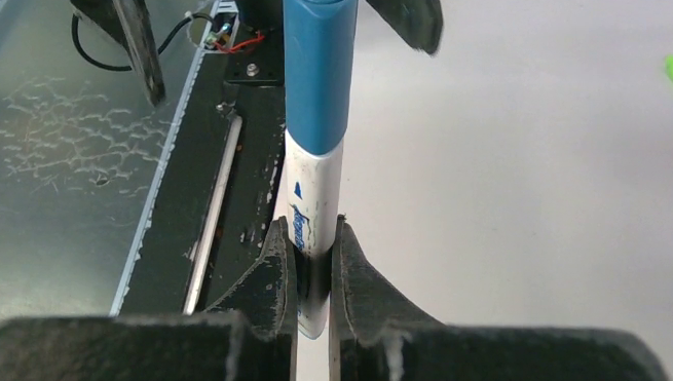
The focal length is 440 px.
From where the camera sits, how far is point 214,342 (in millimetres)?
33

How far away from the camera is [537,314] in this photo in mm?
349

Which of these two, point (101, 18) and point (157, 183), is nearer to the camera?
point (101, 18)

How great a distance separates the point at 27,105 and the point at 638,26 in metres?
0.693

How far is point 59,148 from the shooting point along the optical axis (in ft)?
1.580

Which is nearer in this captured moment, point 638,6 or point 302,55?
point 302,55

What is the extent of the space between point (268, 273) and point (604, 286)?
34.4 centimetres

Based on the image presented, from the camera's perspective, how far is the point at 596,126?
41.5 cm

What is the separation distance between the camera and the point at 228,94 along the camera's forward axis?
0.483 metres

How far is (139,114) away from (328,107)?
47.0 cm

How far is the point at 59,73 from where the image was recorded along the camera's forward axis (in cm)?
53.8

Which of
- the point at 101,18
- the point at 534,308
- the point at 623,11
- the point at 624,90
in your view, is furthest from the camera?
the point at 623,11

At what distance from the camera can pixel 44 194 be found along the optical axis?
45.5cm

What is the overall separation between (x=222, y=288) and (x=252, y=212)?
0.075 metres

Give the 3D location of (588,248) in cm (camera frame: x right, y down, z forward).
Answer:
(20.4, 4.7, 36.7)

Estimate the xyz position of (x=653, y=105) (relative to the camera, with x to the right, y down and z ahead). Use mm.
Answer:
(295, -80, 418)

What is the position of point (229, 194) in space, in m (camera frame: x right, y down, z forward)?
(-0.105, 0.004, 0.431)

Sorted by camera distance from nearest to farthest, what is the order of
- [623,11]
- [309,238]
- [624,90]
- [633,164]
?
[309,238]
[633,164]
[624,90]
[623,11]

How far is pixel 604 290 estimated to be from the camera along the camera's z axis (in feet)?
1.152

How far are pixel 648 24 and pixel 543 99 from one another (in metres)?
0.147

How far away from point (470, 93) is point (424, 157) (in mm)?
87

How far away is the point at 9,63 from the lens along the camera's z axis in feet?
1.832

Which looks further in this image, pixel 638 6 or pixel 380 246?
pixel 638 6
